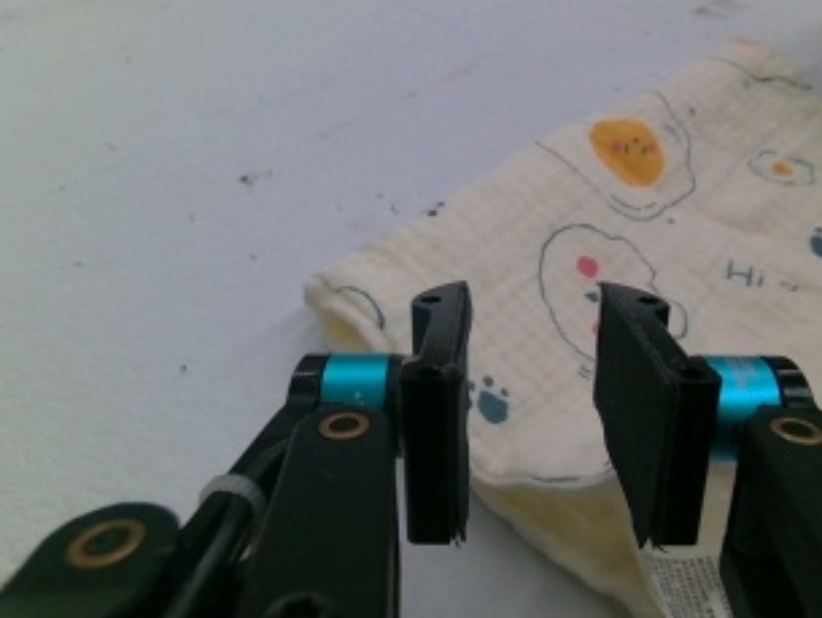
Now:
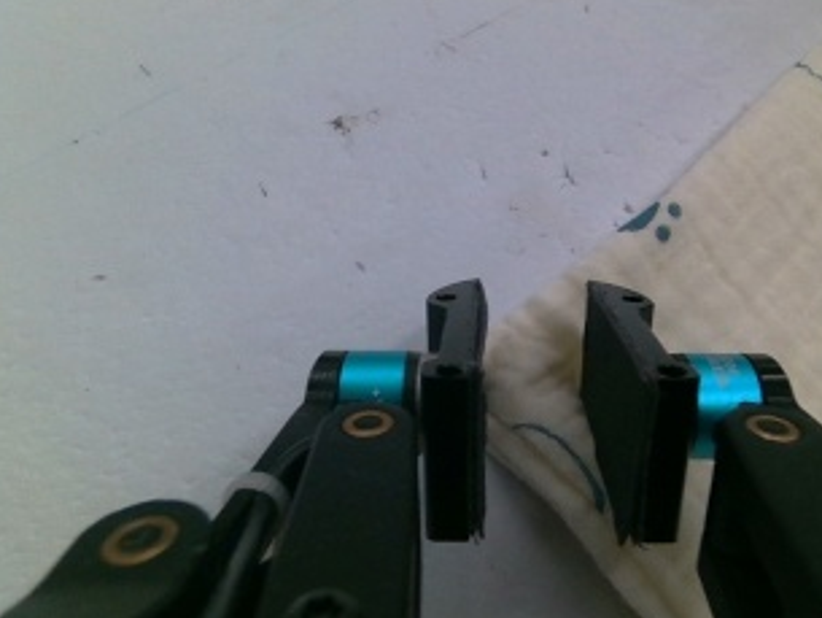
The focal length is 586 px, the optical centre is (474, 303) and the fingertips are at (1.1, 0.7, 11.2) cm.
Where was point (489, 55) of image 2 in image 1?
[350, 140]
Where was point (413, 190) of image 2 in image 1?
[291, 216]
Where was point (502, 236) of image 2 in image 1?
[347, 240]
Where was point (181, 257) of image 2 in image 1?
[135, 253]
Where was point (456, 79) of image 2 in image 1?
[326, 154]
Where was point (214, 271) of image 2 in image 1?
[156, 261]
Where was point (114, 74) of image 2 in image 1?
[90, 149]
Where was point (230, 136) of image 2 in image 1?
[170, 185]
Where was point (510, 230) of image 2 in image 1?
[352, 237]
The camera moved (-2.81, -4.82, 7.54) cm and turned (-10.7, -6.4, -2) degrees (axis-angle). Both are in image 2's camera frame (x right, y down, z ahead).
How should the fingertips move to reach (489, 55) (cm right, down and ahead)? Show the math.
Same point in image 1: (350, 140)
Lens distortion: small
Corrected for the turn = (350, 140) rotated by (10.7, 6.4, 2) degrees = (419, 15)
Shift in x = 419 − 489 = -70 px
Pixels from centre = 419 − 474 = -55 px
Depth = (focal length × move right − pixels from centre × move ahead) / shift = (586 × (-2.81) − (-55) × 7.54) / (-70) = (-1646.66 − (-414.7)) / (-70) = -1231.96 / (-70) = 17.6 cm
Right of the camera = (x − centre x) × depth / focal length = (489 − 474) × 17.6 / 586 = 0.5 cm
Down from the camera = (y − centre y) × depth / focal length = (55 − 303) × 17.6 / 586 = -7.4 cm
Offset = (right, down, depth) − fingertips = (0.5, -7.4, 17.6) − (1.1, 0.7, 11.2) = (-0.6, -8.1, 6.4) cm
Between the fingers? no
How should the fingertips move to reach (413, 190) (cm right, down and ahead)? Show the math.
Same point in image 1: (291, 216)
Lens distortion: small
Corrected for the turn = (291, 216) rotated by (10.7, 6.4, 2) degrees = (359, 98)
Shift in y = 98 − 190 = -92 px
Pixels from centre = 98 − 303 = -205 px
Depth = (focal length × move down − pixels from centre × move ahead) / shift = (586 × (-4.82) − (-205) × 7.54) / (-92) = (-2824.52 − (-1545.7)) / (-92) = -1278.82 / (-92) = 13.9 cm
Right of the camera = (x − centre x) × depth / focal length = (413 − 474) × 13.9 / 586 = -1.4 cm
Down from the camera = (y − centre y) × depth / focal length = (190 − 303) × 13.9 / 586 = -2.7 cm
Offset = (right, down, depth) − fingertips = (-1.4, -2.7, 13.9) − (1.1, 0.7, 11.2) = (-2.5, -3.4, 2.7) cm
Between the fingers? no
